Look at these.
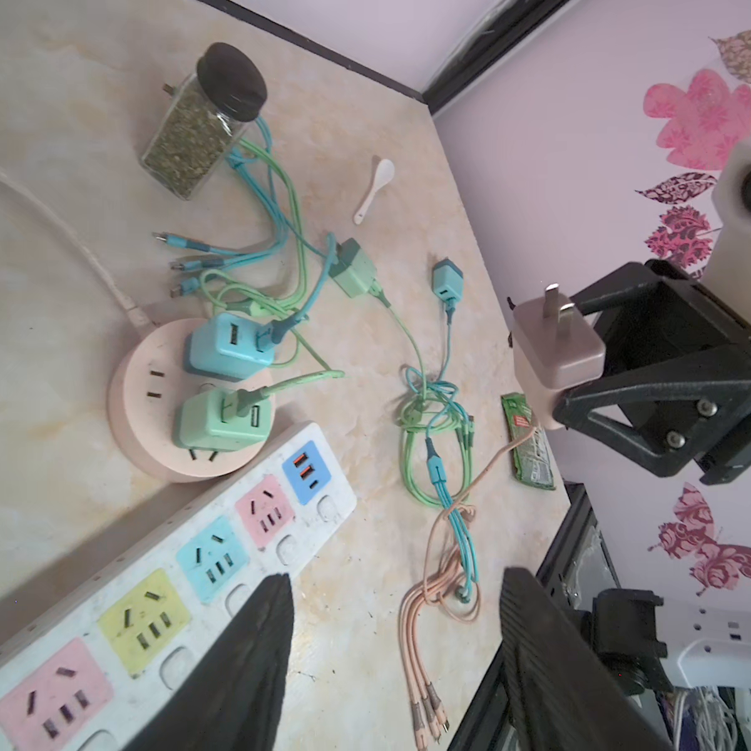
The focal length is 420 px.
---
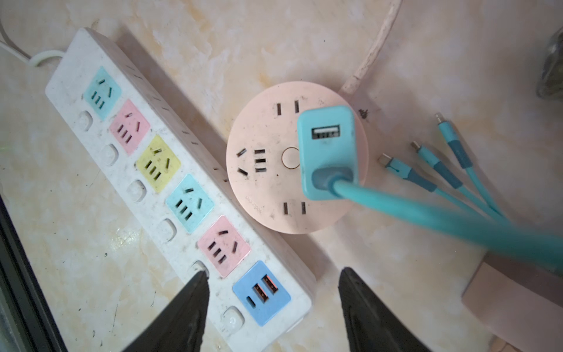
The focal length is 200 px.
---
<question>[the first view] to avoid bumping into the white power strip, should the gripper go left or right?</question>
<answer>Right</answer>
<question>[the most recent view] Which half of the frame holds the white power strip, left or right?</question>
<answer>Left</answer>
